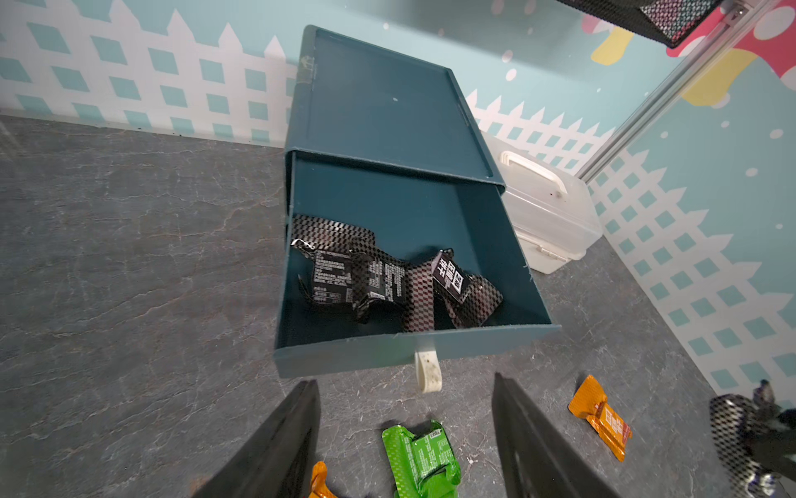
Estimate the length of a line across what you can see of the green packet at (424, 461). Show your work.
Physical span ~ 7.3 cm
Edge pixels: (390, 466), (455, 457)
Span in the image = sqrt((455 - 390)**2 + (466 - 457)**2) = 66 px
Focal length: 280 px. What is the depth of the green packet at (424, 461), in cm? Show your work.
Distance = focal length * physical span / span in the image = 280 * 7.3 / 66 = 31.0 cm
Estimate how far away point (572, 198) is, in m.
0.480
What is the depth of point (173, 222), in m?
0.371
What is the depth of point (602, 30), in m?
0.519
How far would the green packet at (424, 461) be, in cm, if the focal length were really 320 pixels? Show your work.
Distance = focal length * physical span / span in the image = 320 * 7.3 / 66 = 35.4 cm
